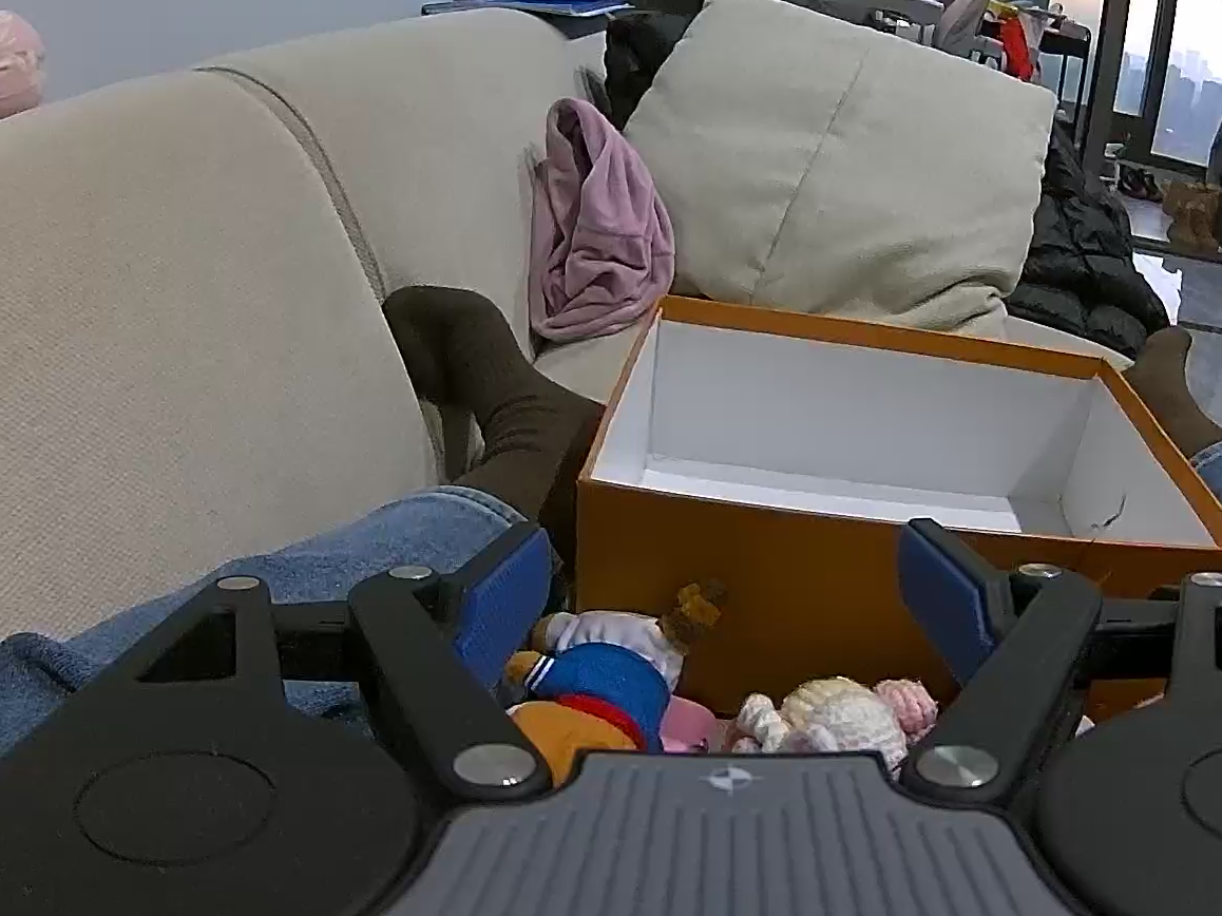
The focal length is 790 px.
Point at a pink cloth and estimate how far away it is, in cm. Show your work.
Pixel: (604, 255)
Endpoints: (602, 114), (602, 335)
Apparent size = 335 - 114 = 221 px
Physical size ≈ 20.8 cm
Distance from the camera = focal length × physical size / apparent size = 790 × 20.8 / 221 = 74.4 cm
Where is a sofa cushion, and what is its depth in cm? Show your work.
Pixel: (832, 169)
Endpoints: (633, 117), (1029, 234)
Apparent size = √((1029 - 633)² + (234 - 117)²) = 413 px
Physical size ≈ 43.1 cm
Distance from the camera = focal length × physical size / apparent size = 790 × 43.1 / 413 = 82.4 cm
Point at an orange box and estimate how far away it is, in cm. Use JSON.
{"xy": [767, 451], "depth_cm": 52.6}
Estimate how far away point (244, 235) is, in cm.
37.3
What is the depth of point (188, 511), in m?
0.284
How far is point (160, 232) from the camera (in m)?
0.315
